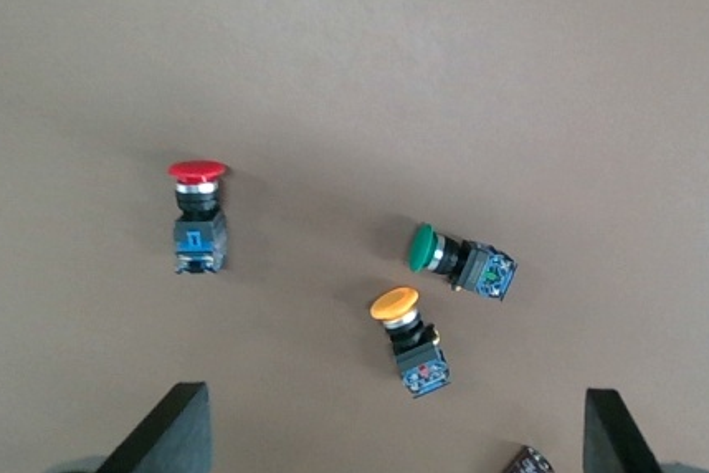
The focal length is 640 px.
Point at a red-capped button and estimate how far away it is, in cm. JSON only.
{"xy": [189, 172], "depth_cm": 44.7}
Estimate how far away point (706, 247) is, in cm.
54.5
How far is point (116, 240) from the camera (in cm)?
48.0
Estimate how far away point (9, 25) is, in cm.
45.1
